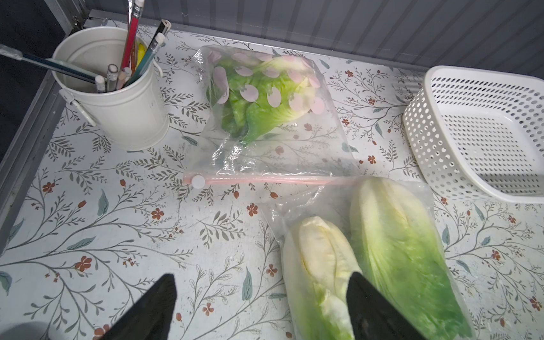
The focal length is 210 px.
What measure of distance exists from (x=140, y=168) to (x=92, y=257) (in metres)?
0.114

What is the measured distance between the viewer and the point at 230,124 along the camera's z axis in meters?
0.288

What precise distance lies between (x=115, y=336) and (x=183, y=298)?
0.223 metres

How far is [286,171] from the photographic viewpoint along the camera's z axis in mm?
347

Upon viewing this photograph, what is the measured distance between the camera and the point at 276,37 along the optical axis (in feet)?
1.564

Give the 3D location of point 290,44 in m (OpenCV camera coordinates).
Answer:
(0.040, -0.258, 0.466)

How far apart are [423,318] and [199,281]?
0.240 m

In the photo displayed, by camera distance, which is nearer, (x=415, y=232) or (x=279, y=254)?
(x=415, y=232)

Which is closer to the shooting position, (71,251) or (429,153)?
(71,251)

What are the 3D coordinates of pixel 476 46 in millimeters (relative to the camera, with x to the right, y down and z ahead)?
(487, -277, 532)

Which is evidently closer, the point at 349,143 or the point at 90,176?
the point at 90,176

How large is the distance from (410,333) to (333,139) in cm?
34.7

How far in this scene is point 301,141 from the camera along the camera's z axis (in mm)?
376

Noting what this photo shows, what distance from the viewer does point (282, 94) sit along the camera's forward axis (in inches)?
11.71

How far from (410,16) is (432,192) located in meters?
0.345

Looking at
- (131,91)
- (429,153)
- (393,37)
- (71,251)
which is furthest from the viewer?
(393,37)

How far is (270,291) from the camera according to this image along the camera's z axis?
0.917 ft

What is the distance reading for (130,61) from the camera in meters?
0.231

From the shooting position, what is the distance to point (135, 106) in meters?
0.238

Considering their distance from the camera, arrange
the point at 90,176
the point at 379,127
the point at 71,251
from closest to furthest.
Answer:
1. the point at 71,251
2. the point at 90,176
3. the point at 379,127

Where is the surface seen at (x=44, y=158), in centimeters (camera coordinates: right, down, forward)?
(-30.3, -1.4, 26.8)

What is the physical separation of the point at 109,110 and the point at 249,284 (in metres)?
0.252

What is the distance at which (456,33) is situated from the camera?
0.498m
